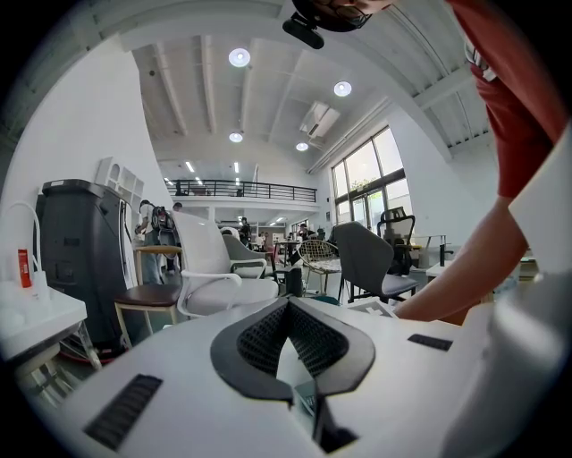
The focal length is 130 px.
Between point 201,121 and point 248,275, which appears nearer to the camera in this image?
point 248,275

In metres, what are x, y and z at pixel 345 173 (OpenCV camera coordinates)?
(2.429, -2.402, 4.984)

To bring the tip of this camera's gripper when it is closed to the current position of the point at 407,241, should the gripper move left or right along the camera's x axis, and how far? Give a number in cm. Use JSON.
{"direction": "right", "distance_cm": 128.9}

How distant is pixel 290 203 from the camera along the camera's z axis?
5.899 meters

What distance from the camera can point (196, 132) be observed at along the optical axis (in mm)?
4492

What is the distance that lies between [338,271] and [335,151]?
528.0cm

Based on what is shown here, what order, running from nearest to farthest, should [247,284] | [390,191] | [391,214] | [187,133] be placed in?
[247,284], [391,214], [390,191], [187,133]

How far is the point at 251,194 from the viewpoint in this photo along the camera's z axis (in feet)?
18.342

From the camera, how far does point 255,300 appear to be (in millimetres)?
585

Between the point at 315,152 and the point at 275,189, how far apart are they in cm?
258.2

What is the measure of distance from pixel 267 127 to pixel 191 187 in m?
4.079

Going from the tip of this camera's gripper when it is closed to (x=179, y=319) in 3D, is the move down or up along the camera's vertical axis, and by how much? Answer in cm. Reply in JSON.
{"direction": "down", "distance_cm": 39.9}

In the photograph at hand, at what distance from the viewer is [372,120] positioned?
299.0 cm

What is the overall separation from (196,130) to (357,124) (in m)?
6.326

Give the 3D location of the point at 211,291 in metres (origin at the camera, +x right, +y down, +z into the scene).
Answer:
(-0.402, 0.320, 0.645)

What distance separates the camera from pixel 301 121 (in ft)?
14.360

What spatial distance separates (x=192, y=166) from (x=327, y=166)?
5968mm

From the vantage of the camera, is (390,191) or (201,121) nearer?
(390,191)

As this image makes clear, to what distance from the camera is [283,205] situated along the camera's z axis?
5828 millimetres

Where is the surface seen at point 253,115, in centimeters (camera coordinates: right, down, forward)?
(-122.9, -443.5, 414.9)

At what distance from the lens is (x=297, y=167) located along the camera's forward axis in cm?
594.2

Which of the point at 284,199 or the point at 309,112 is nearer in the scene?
the point at 309,112

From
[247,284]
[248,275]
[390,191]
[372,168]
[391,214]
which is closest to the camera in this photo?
[247,284]

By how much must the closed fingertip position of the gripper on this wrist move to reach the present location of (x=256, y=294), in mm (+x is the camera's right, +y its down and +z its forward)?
(-161, 271, 543)

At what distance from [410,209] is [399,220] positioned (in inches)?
99.65

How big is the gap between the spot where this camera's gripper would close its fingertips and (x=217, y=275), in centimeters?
47.6

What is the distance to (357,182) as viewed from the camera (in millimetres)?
4496
